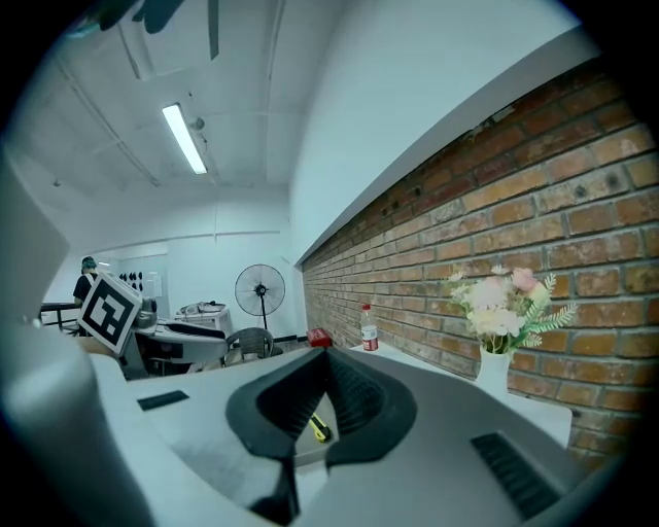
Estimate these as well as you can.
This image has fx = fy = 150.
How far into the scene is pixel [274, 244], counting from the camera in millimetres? I'd say 2672 millimetres.
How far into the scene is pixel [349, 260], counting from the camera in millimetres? I'd say 1007 millimetres.
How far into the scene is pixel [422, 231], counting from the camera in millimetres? I'd say 481 millimetres.
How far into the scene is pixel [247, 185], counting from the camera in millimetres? I'd say 2596 millimetres.
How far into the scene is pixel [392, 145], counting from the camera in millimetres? I'd say 377 millimetres.
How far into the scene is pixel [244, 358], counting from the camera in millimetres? I'd say 1338 millimetres.
